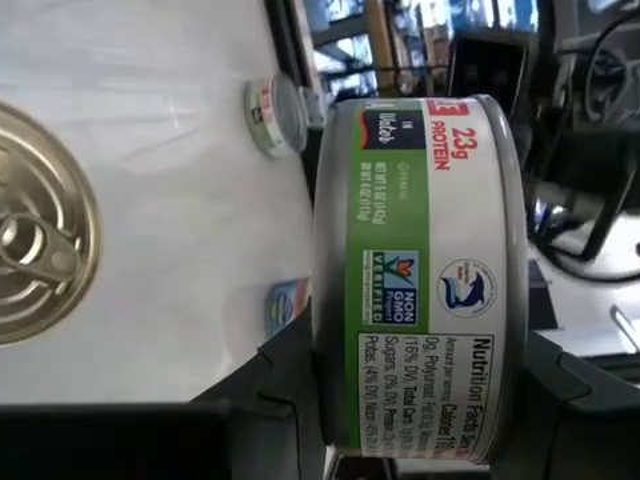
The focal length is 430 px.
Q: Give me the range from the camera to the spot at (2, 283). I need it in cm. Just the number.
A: 15.7
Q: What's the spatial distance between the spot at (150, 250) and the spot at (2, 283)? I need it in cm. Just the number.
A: 13.2
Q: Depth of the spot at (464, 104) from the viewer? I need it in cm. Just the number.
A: 8.1
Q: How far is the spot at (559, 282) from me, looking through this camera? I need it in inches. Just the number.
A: 140.8
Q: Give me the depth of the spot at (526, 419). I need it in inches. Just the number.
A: 2.5
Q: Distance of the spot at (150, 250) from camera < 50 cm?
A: yes
